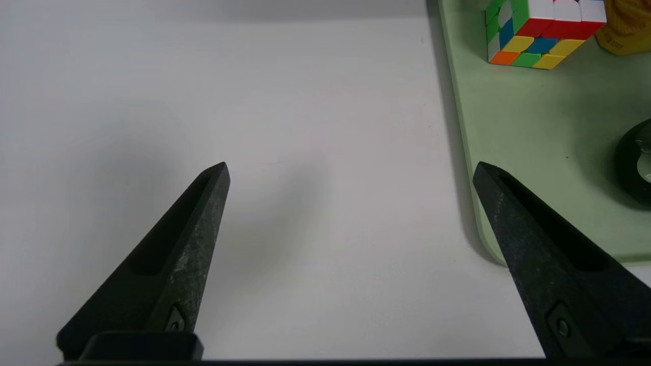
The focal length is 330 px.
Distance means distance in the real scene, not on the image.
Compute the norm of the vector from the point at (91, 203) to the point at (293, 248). around 6 in
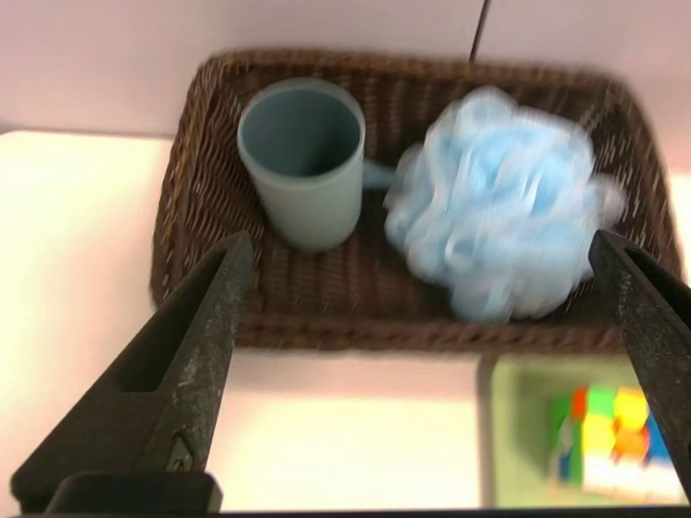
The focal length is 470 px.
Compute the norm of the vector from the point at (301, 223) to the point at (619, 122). around 9 in
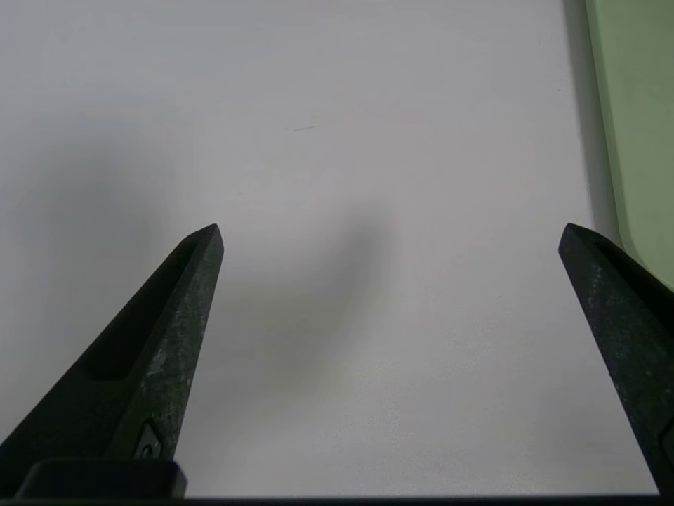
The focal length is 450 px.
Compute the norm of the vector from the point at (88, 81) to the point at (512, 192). around 9 in
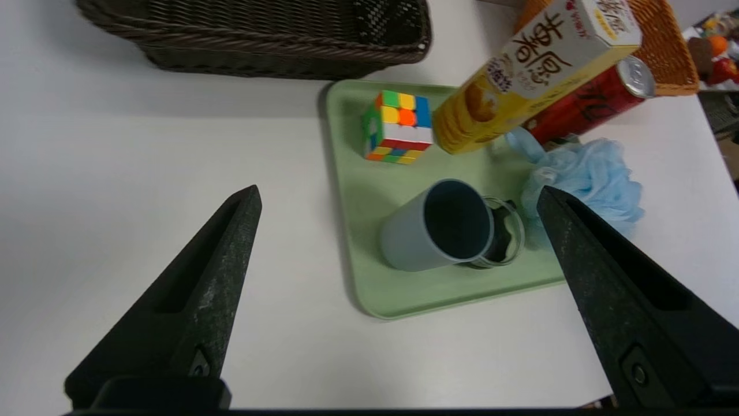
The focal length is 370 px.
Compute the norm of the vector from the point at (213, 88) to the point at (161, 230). around 6 in
